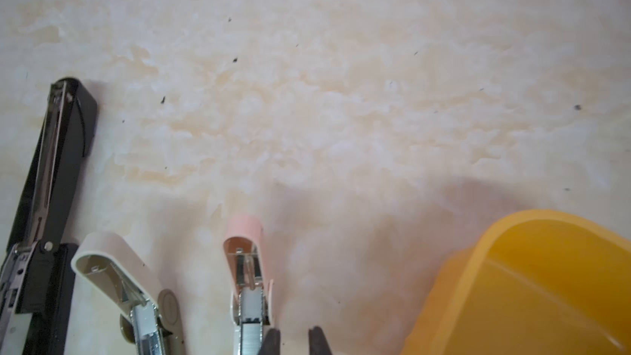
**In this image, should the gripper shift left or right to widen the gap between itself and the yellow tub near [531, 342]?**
left

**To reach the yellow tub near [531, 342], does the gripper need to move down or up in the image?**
down

